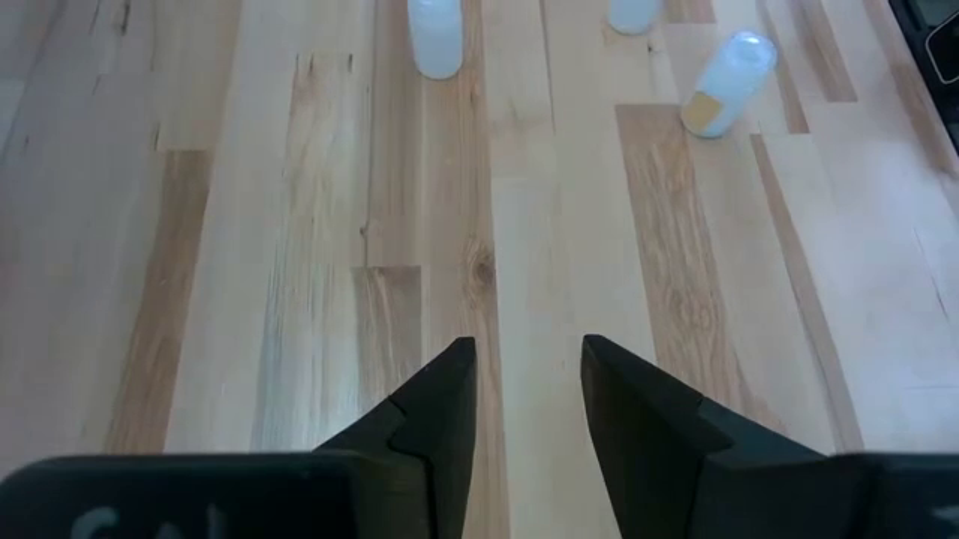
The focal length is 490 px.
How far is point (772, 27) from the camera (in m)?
0.366
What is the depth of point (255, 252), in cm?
28.5
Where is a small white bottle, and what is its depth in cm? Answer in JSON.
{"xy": [740, 66], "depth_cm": 27.6}
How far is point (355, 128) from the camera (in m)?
0.319
